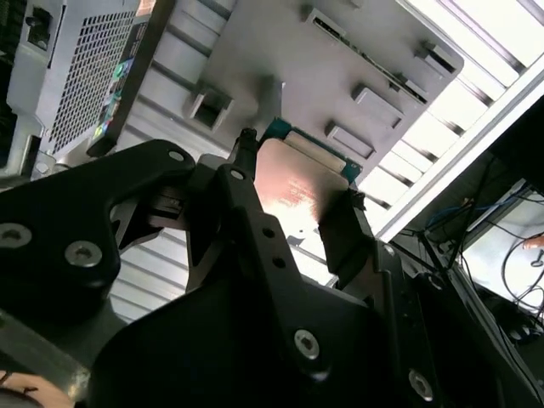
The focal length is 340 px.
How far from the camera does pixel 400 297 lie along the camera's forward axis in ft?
0.30

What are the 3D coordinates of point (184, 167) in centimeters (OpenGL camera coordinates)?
(-2.6, 1.1, -10.3)

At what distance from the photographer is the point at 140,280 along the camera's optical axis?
0.51 meters

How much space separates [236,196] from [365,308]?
4.6 centimetres

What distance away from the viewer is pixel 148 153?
0.10 metres

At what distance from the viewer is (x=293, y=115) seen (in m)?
0.36

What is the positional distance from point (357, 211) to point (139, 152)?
0.09 meters

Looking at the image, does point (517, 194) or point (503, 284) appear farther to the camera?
point (503, 284)

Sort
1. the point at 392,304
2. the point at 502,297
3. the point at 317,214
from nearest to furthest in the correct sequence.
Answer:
the point at 392,304 < the point at 317,214 < the point at 502,297

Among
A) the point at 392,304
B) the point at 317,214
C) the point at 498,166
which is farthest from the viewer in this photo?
the point at 498,166

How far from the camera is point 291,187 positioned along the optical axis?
0.14m

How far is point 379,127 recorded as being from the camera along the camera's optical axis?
36.7 cm

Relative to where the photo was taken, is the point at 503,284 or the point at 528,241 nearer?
the point at 528,241

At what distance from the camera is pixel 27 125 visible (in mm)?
217

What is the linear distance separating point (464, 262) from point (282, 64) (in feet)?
3.92

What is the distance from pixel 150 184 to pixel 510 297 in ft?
6.15

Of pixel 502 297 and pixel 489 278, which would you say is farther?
pixel 502 297

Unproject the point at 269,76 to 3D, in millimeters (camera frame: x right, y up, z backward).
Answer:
(-1, 127, -341)

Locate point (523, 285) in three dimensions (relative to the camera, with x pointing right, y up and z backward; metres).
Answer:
(1.122, -0.368, -1.480)

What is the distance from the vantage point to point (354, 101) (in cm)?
35.2

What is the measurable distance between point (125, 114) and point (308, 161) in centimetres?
28.2

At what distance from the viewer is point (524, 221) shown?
1285mm

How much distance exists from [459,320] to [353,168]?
0.07m
